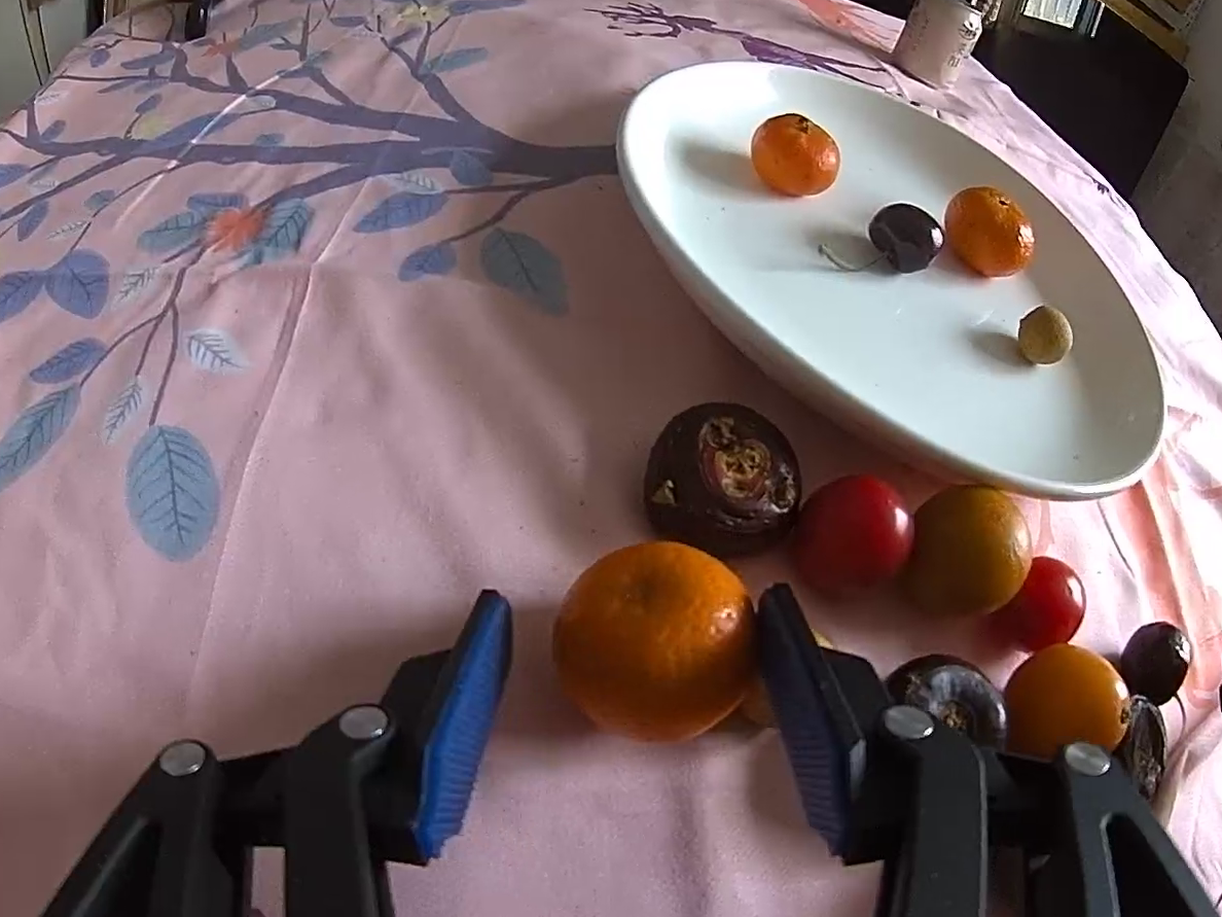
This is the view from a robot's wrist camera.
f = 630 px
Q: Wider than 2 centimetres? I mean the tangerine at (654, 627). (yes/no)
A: yes
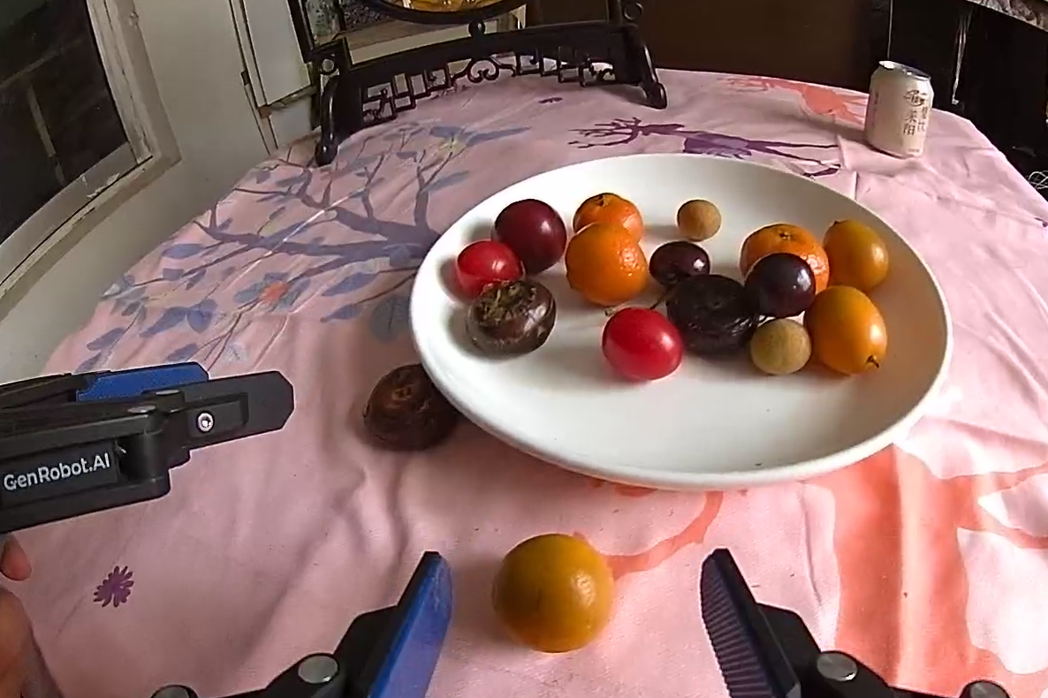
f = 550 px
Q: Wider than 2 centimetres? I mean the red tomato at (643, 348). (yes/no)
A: yes
